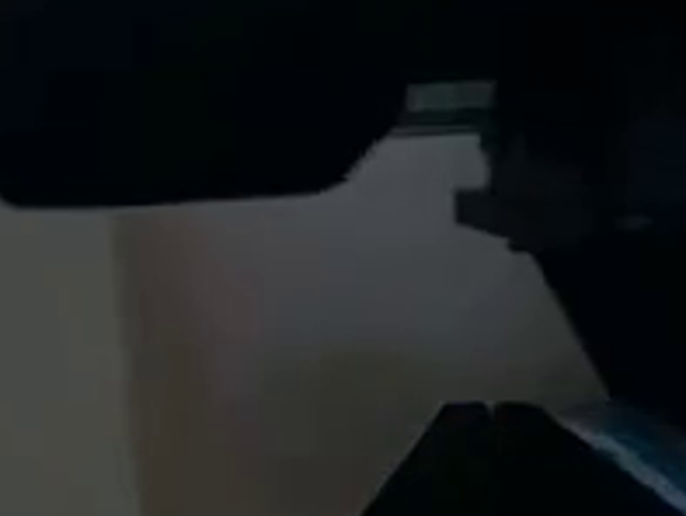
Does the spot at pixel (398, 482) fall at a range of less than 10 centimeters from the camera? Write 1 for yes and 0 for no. 1
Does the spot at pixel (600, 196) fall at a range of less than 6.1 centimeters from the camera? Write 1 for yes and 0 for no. 0
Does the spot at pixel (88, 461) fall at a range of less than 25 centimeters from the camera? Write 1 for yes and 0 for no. 1
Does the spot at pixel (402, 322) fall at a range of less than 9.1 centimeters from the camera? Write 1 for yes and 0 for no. 0
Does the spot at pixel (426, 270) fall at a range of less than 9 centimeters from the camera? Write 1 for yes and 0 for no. 0
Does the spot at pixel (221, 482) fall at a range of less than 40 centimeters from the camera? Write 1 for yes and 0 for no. 1
